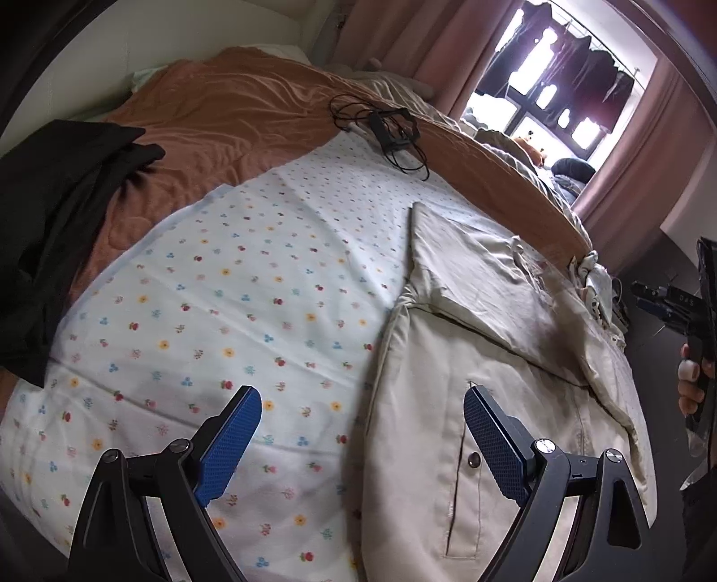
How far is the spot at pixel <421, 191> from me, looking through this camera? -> approx. 61.5 cm
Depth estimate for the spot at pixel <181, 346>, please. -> approx. 16.5 cm
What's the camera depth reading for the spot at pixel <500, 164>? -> approx. 72.8 cm
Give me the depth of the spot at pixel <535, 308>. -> approx. 46.1 cm
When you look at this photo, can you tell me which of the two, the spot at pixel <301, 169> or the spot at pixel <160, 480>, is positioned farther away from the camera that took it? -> the spot at pixel <301, 169>
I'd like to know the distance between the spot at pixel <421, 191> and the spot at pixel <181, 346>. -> approx. 61.6 cm
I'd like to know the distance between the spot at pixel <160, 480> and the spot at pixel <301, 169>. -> approx. 48.9 cm
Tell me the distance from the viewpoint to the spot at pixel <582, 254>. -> approx. 82.5 cm
